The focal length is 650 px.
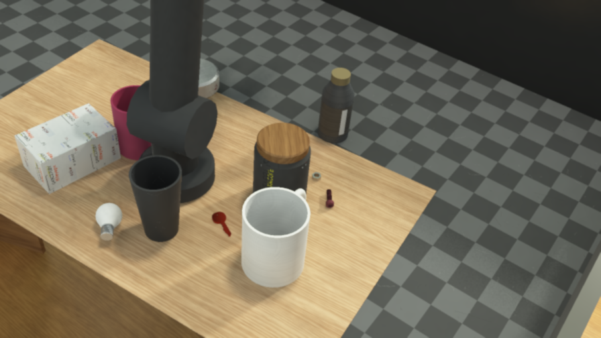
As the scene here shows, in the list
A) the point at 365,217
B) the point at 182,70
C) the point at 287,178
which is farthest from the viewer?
the point at 365,217

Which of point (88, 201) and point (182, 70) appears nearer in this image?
point (182, 70)

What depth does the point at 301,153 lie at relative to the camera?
883mm

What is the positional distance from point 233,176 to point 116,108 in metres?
0.200

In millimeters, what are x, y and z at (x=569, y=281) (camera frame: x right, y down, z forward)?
(373, 156, 907)

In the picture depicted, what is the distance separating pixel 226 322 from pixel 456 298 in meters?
0.306

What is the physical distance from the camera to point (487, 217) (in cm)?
98.4

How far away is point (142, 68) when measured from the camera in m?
1.188

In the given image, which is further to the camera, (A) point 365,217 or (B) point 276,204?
(A) point 365,217

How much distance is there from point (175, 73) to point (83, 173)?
0.251 metres

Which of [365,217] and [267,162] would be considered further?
[365,217]

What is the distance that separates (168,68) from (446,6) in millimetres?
628

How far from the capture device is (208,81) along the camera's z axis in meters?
1.118

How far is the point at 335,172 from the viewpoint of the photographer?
1.028 m

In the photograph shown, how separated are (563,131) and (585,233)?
0.239 metres

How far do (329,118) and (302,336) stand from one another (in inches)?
14.72

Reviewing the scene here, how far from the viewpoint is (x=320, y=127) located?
3.519 feet

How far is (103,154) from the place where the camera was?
985 millimetres

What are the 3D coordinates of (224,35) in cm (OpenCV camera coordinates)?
(-15.0, -26.4, 128.9)

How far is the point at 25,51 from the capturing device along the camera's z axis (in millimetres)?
1202

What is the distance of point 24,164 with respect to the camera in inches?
38.59

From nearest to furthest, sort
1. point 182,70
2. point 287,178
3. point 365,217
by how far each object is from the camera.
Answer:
point 182,70, point 287,178, point 365,217

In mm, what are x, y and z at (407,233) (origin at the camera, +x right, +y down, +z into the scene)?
(155, 94, 947)
